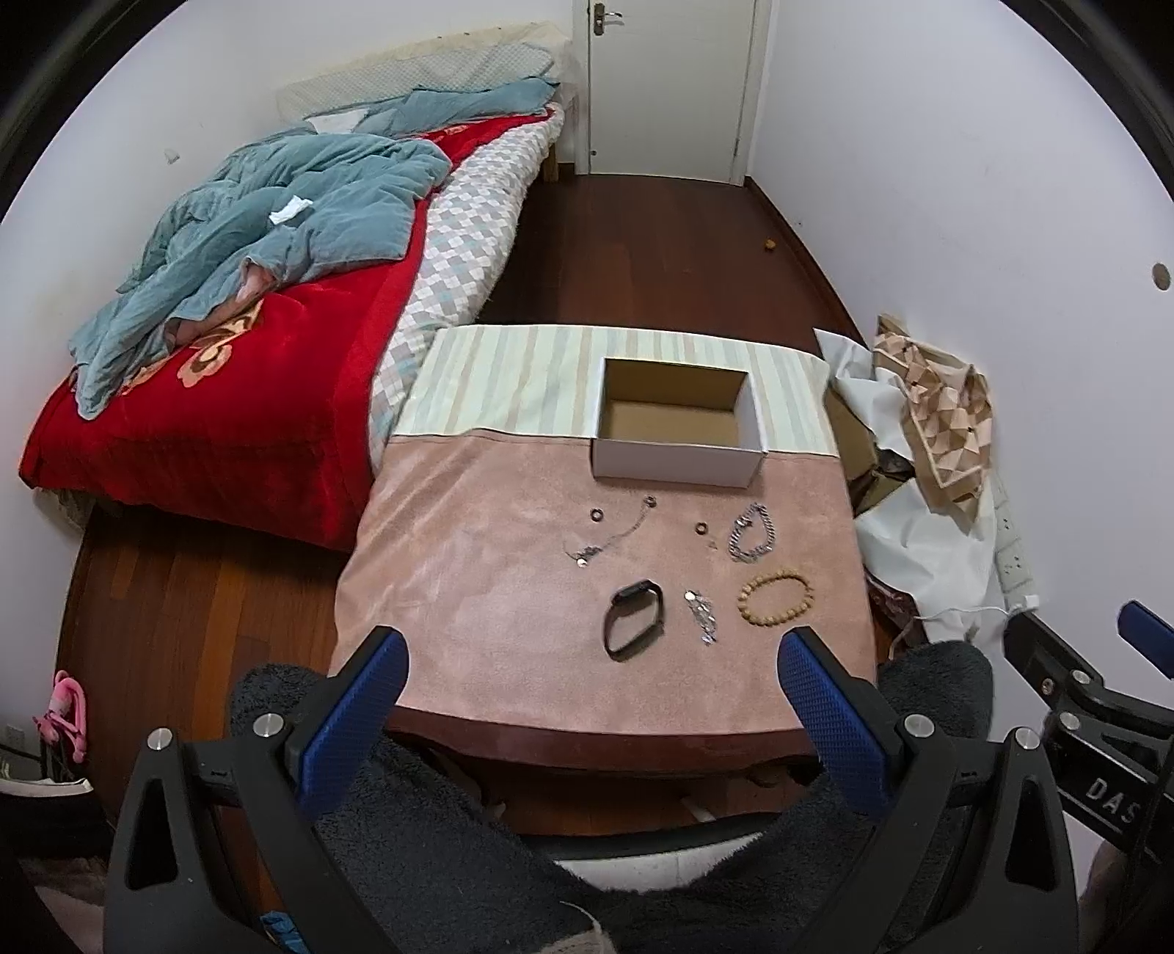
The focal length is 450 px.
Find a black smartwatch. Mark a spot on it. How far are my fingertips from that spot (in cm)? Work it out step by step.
Where the fingertips would meet: at (590, 615), depth ≈ 13.1 cm
Black smartwatch: at (625, 601), depth ≈ 42.3 cm
Ahead = object depth − fingertip depth = 42.3 − 13.1 = 29.2 cm
Right of the fingertips ≈ 3.3 cm
Down from the fingertips ≈ 6.4 cm
Straight-line distance = √(ahead² + right² + down²) = √(29.2² + 3.3² + 6.4²) = 30.1 cm
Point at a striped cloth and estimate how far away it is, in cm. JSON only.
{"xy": [511, 379], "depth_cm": 57.4}
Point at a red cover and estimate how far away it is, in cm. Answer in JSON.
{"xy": [246, 428], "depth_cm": 51.4}
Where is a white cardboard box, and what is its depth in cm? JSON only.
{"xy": [666, 422], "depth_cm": 53.7}
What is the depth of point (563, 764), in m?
0.36
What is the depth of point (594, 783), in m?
0.69
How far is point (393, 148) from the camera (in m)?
0.79
